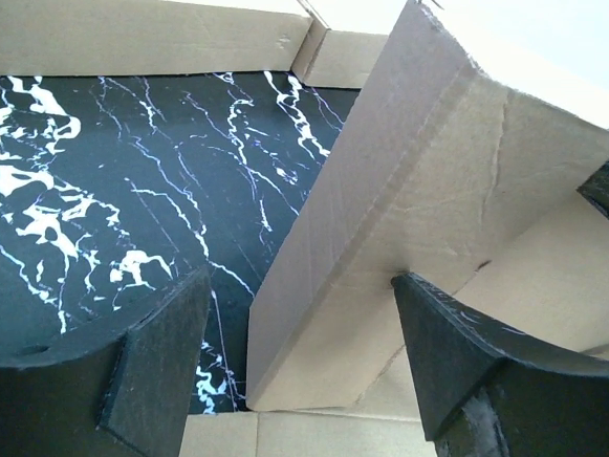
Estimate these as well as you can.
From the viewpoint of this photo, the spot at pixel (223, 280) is 24.9 cm away.
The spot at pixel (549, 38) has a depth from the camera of 58.7 cm.
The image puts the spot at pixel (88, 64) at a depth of 29.3 cm.
